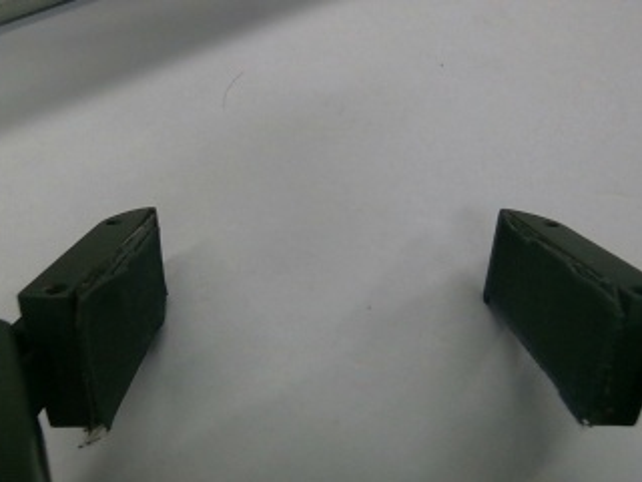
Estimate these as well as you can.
[request] How much distance separates the camera from pixel (554, 446)?
[reply] The distance between the lens and pixel (554, 446) is 9 cm.
[request] Is pixel (390, 103) at a shallower depth than pixel (21, 203)?
[reply] No.
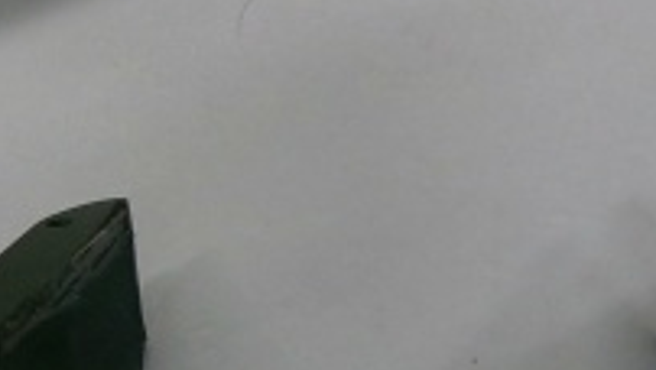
[request] How much distance separates the camera from pixel (176, 79)?
[reply] The distance between the lens and pixel (176, 79) is 13 cm.
[request] Is pixel (651, 66) at a shallower depth than pixel (492, 352)?
[reply] No.
